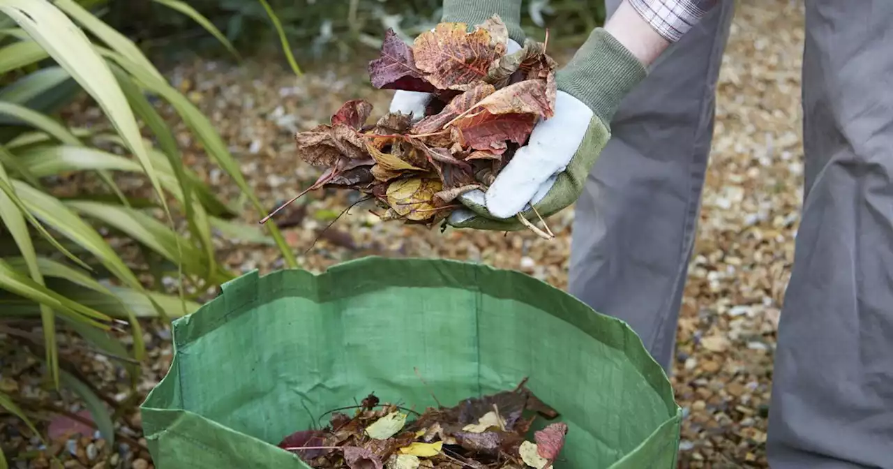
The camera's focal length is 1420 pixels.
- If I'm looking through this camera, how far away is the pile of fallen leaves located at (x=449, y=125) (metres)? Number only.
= 1.28
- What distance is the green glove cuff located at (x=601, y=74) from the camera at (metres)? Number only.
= 1.32
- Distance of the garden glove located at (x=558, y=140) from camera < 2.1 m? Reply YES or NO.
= YES
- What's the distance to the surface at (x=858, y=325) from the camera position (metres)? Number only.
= 1.37
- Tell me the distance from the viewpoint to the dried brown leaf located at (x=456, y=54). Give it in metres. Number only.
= 1.31
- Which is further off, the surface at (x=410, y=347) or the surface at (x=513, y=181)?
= surface at (x=410, y=347)
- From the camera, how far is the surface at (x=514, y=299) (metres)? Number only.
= 1.45
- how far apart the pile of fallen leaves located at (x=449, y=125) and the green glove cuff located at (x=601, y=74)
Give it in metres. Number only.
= 0.16
